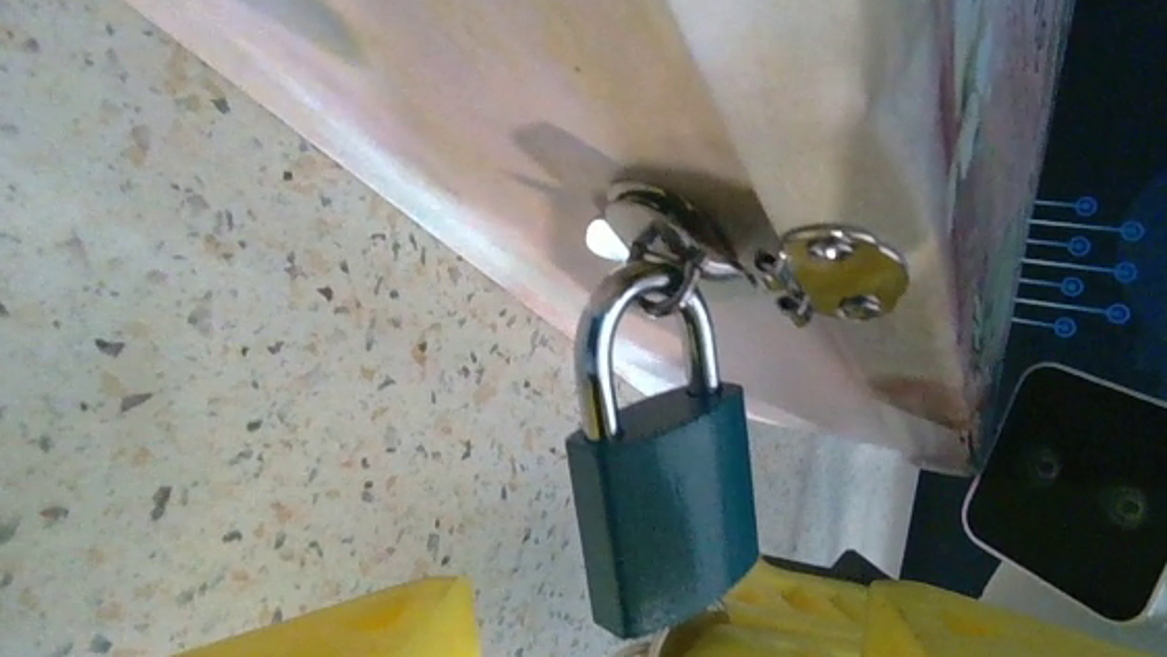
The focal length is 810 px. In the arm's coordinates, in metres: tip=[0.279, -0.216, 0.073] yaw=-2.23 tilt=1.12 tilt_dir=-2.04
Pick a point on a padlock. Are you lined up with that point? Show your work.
Padlock: at (660, 502)
Where the gripper would land, going straight down: (294, 496)
Gap right in the image ≈ 0.002 m
Gap up in the image ≈ 0.013 m
Image right, in the arm's axes = (cos(yaw), sin(yaw)) = (cos(-2.23), sin(-2.23)) = (-0.612, -0.790)
Image up, in the arm's axes = (-sin(yaw), cos(yaw)) = (0.790, -0.612)
Move = gap right × image right + gap up × image up = 0.002 × (-0.612, -0.790) + 0.013 × (0.790, -0.612) = (0.009, -0.010) m
Target = tip + move = (0.279, -0.216) + (0.009, -0.010) = (0.288, -0.226) m
Length of the move = √(0.009² + (-0.010)²) = 0.013 m
Lined up (within 0.02 m)? 0.013 < 0.02, so yes
